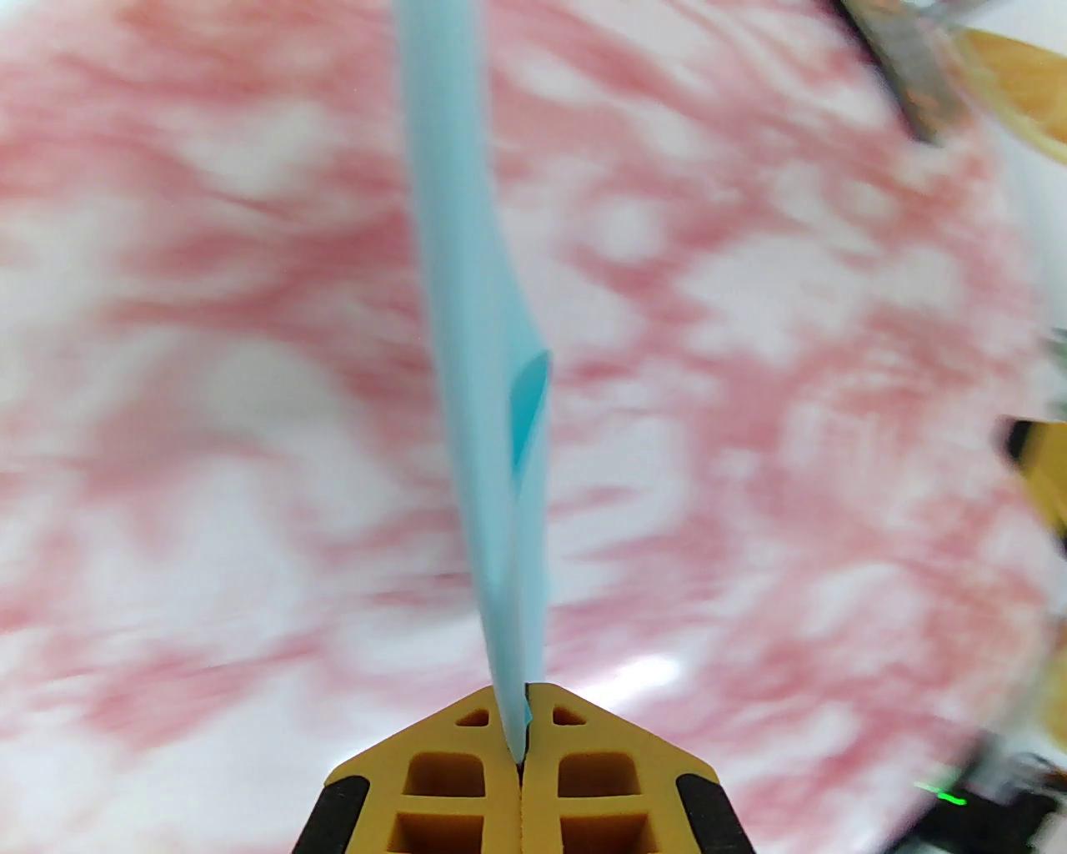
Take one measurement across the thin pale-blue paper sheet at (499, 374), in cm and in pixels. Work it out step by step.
Real size ≈ 3.8 cm
Edges: (439, 384), (549, 366)
Size in pixels = √((549 − 439)² + (384 − 366)²) = 111 px
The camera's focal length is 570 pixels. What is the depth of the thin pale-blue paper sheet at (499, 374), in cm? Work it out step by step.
Depth = focal length × real size / size in pixels = 570 × 3.8 / 111 = 19.5 cm
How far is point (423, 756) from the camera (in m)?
0.068
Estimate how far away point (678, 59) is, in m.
0.212
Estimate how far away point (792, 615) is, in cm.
22.5
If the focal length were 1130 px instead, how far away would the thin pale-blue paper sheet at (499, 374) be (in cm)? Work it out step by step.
Depth = focal length × real size / size in pixels = 1130 × 3.8 / 111 = 38.7 cm
